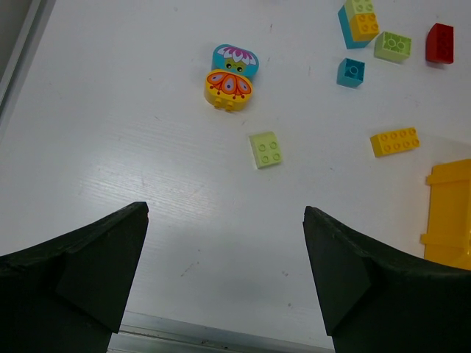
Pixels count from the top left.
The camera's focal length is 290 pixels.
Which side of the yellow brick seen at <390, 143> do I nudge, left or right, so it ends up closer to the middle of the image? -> right
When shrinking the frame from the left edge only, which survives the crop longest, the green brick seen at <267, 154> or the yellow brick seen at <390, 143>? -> the yellow brick
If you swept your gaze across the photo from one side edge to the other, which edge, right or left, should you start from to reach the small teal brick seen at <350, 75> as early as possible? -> right
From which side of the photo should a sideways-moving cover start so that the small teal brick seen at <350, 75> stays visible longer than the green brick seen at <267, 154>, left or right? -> left
